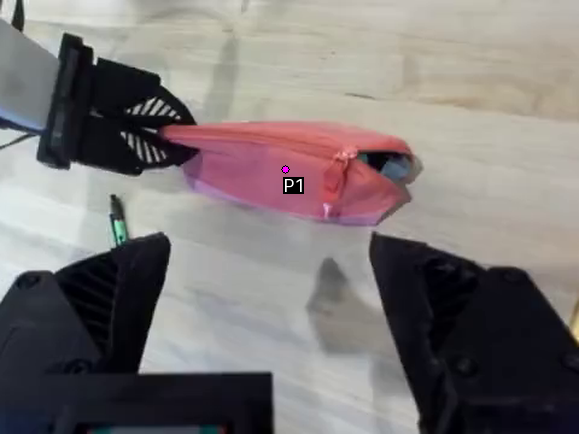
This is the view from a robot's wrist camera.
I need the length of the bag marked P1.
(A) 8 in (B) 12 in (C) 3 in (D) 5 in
A
